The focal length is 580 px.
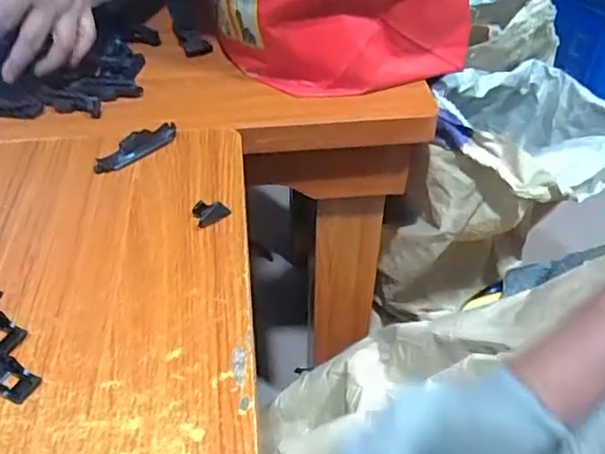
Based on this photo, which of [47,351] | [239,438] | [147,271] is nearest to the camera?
[239,438]

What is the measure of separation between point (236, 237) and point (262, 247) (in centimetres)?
83.6

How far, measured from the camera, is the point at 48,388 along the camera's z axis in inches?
13.50

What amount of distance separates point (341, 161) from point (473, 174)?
159 millimetres

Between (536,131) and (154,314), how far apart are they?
0.75 meters

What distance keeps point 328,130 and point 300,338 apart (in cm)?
60.4

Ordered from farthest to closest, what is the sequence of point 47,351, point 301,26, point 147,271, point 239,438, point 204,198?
1. point 301,26
2. point 204,198
3. point 147,271
4. point 47,351
5. point 239,438

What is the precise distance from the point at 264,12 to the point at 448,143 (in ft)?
0.80

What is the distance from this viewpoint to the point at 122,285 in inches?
15.80

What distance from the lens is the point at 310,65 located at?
0.57m

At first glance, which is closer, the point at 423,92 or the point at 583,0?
the point at 423,92

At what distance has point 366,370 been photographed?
67.8 centimetres

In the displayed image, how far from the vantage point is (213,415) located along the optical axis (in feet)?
1.09

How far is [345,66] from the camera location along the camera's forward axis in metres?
0.56

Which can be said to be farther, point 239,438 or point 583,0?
point 583,0

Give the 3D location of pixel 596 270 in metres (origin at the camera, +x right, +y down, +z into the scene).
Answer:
(0.264, 0.039, 0.517)

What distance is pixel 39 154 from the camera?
1.682 feet

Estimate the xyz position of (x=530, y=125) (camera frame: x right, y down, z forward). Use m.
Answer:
(0.367, -0.163, 0.926)

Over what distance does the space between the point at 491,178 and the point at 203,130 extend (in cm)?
32.1

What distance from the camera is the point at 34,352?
0.36 meters

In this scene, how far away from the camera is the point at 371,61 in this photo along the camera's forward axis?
22.58 inches

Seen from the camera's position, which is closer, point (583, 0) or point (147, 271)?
point (147, 271)

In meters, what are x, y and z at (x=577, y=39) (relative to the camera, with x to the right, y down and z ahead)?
(0.776, -0.527, 1.623)
